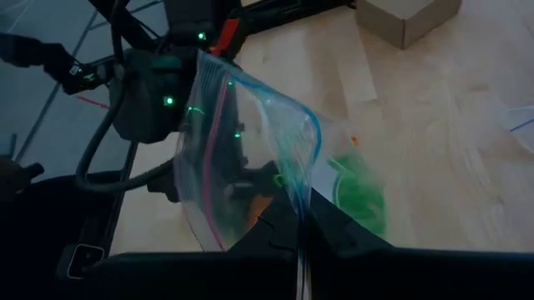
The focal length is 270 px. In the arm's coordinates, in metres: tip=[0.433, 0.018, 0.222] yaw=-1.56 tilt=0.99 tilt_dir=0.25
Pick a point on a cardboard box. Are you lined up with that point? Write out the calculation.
Cardboard box: pixel (399, 20)
Going straight down, the gripper lands at: (347, 279)
Offset right in the image ≈ 0.122 m
Offset up in the image ≈ 0.308 m
Image right, in the arm's axes = (cos(yaw), sin(yaw)) = (cos(-1.56), sin(-1.56)) = (0.011, -1.000)
Image up, in the arm's axes = (-sin(yaw), cos(yaw)) = (1.000, 0.011)
Move = offset right × image right + offset up × image up = 0.122 × (0.011, -1.000) + 0.308 × (1.000, 0.011) = (0.309, -0.119) m
Target = tip + move = (0.433, 0.018) + (0.309, -0.119) = (0.742, -0.101) m
Length of the move = √(0.309² + (-0.119)²) = 0.331 m
Lined up (within 0.02 m)? 0.331 ≥ 0.02, so no
